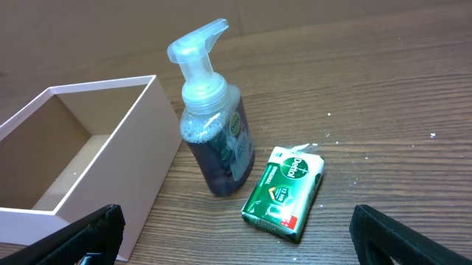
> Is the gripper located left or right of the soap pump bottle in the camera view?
right
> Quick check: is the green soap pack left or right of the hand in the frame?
right
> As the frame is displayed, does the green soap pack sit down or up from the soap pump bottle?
down
